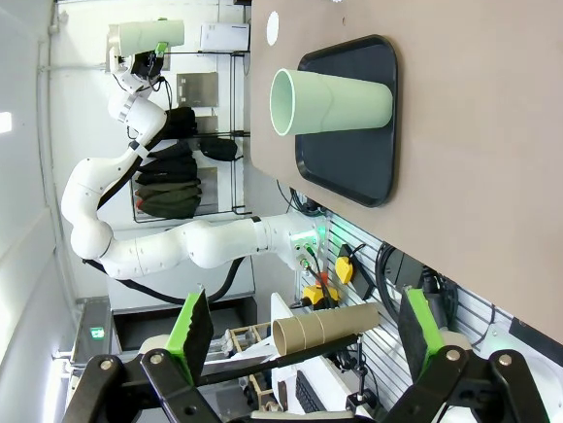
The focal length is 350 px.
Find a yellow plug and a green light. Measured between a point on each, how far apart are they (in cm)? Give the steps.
Yellow plug: pixel (345, 269), depth ≈ 87.1 cm
Green light: pixel (96, 331), depth ≈ 402.0 cm
Offset across the image ≈ 327.5 cm
Depth offset = 402.0 - 87.1 = 314.9 cm
Straight-line distance = sqrt(offset across the image^2 + depth offset^2) = sqrt(327.5^2 + 314.9^2) = 454.3 cm
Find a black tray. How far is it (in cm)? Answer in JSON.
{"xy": [348, 162], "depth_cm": 59.8}
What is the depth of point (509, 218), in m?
0.317
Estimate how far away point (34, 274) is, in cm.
294.8
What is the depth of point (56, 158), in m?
3.751
